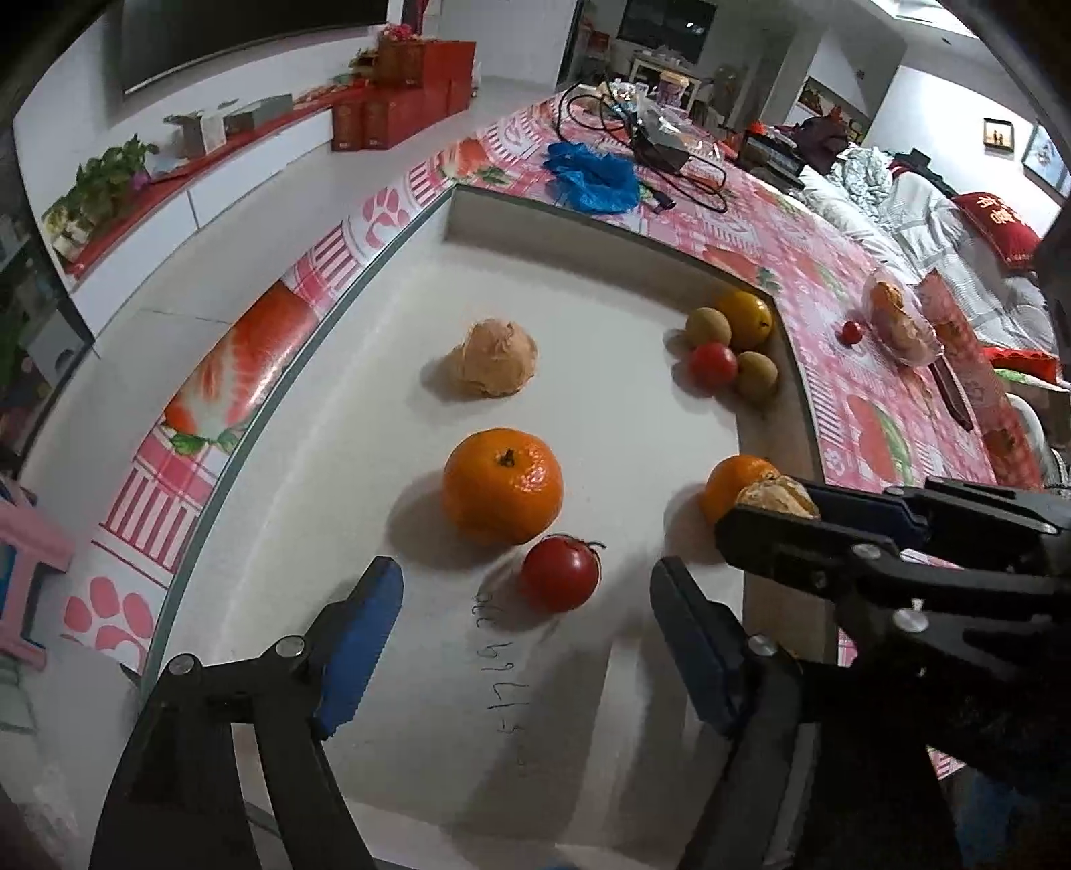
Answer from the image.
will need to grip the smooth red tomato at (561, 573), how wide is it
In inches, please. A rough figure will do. Around 1 in, I'd say.
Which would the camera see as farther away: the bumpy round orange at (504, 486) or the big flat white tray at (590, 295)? The more distant is the big flat white tray.
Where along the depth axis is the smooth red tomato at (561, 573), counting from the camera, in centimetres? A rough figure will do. I'd say 11 cm.
